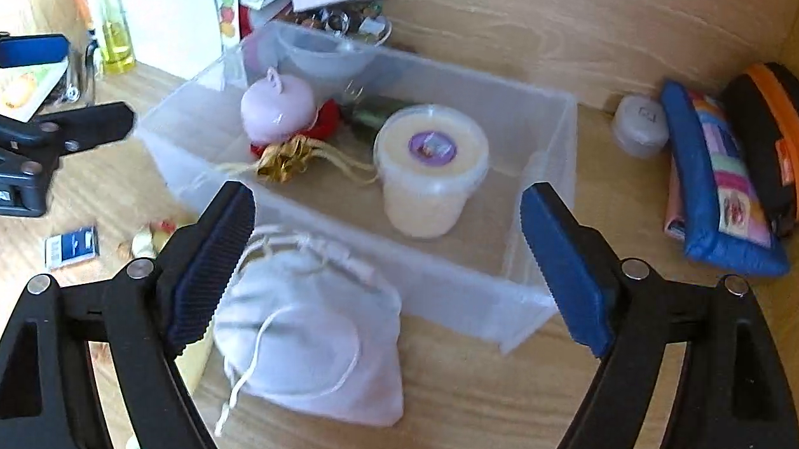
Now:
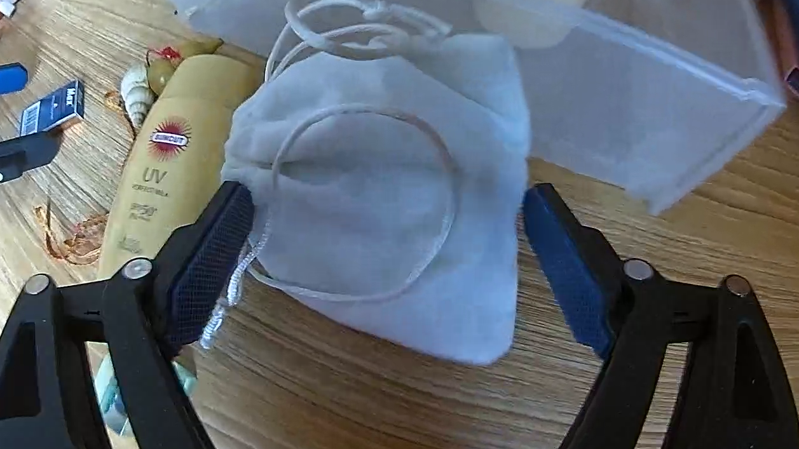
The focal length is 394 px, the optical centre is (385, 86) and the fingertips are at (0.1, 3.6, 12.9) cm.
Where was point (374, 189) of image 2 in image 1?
[310, 341]
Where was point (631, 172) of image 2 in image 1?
[485, 326]
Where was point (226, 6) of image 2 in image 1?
[205, 188]
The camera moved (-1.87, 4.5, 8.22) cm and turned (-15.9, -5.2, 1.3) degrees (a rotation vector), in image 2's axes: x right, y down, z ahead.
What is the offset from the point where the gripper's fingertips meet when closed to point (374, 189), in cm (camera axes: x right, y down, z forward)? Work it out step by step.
In image 1: (310, 341)
Lens distortion: too large to triangulate
Depth by eye ≈ 10.3 cm
Right of the camera = (x - centre x) · depth / focal length = (374 - 385) · 10.3 / 394 = -0.3 cm
Down from the camera = (y - centre y) · depth / focal length = (189 - 86) · 10.3 / 394 = 2.7 cm
Offset = (right, down, depth) - fingertips = (-0.3, 2.7, 10.3) - (0.1, 3.6, 12.9) = (-0.4, -0.9, -2.6) cm
Would the fingertips close on that exact spot? maybe
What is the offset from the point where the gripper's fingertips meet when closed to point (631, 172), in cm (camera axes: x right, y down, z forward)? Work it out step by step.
In image 1: (485, 326)
Lens distortion: too large to triangulate
Depth by eye ≈ 12.3 cm
Right of the camera ≈ 9.1 cm
Down from the camera ≈ 3.2 cm
Offset = (right, down, depth) - fingertips = (9.1, 3.2, 12.3) - (0.1, 3.6, 12.9) = (9.0, -0.4, -0.6) cm
Would the fingertips close on that exact spot? no
